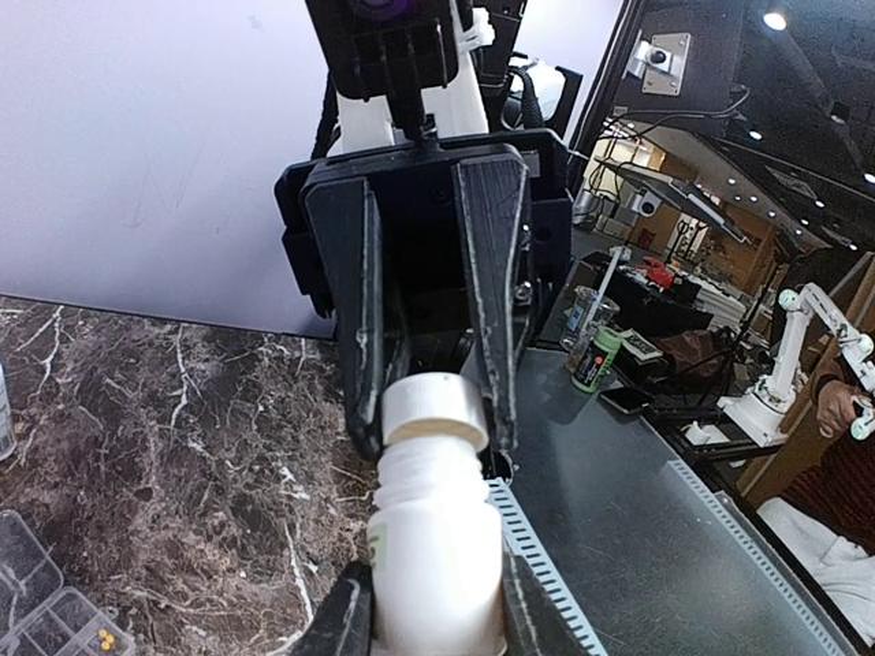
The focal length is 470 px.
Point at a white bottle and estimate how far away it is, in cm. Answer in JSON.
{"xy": [435, 529], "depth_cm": 8.2}
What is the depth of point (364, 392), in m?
0.105
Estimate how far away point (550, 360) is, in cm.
84.4
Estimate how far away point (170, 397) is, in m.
0.438
